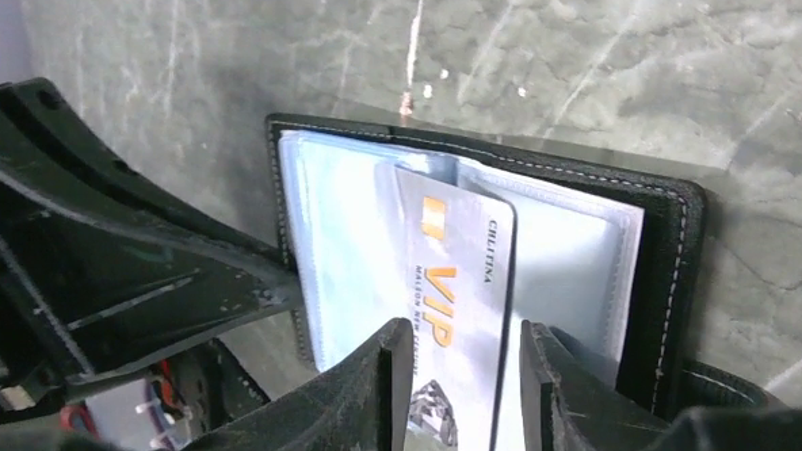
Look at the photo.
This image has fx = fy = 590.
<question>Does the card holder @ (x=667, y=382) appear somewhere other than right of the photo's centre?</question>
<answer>No.</answer>
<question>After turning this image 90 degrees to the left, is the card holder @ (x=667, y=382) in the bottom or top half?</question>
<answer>Top.</answer>
